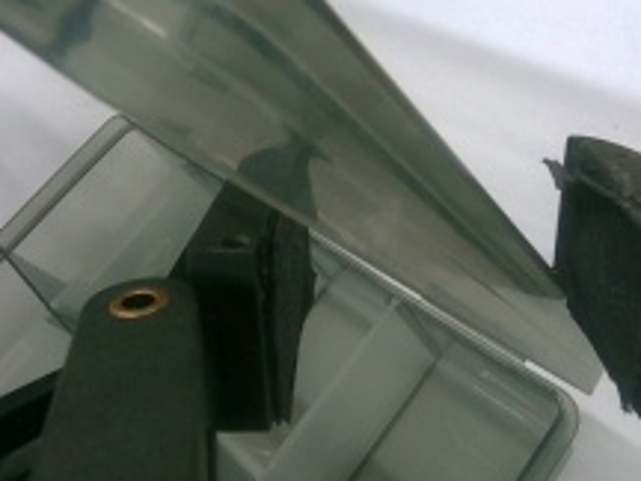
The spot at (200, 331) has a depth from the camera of 2.9in.
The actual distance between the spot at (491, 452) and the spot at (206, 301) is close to 5.1in.
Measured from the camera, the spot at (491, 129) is 9.1in away.
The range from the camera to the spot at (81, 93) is 13.7in.
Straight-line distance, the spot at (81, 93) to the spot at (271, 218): 11.8in.
